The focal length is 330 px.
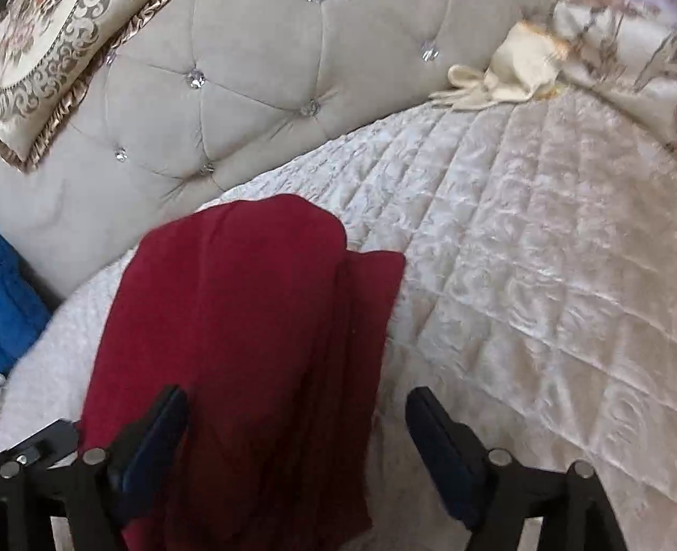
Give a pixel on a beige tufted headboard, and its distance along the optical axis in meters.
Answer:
(256,71), 0.285 meters

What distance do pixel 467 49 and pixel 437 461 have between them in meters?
0.38

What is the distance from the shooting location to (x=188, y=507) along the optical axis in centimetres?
8.8

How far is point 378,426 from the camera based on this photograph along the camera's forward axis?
135 millimetres

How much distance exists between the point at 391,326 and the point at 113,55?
44.3 cm

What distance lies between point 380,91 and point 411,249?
0.745 feet

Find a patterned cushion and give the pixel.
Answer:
[59, 39]

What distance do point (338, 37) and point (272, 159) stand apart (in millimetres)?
167

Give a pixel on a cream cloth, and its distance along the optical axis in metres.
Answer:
[511,71], 0.254 metres

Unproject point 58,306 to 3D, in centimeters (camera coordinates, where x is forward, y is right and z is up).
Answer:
(59.3, -69.6, -6.3)

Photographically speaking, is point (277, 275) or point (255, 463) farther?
point (277, 275)

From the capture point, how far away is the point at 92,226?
0.43 metres

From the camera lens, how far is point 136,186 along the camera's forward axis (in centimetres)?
37.5

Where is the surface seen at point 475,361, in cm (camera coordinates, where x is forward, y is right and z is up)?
(13.4, 6.3, -3.7)

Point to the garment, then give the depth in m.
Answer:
[229,342], 0.121 m

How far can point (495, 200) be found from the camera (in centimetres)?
18.6

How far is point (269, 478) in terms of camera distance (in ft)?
0.36

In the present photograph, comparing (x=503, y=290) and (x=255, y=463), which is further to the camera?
(x=503, y=290)

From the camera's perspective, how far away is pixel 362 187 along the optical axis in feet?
0.83

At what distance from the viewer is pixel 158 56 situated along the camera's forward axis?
0.27 meters

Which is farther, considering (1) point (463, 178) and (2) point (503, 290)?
(1) point (463, 178)
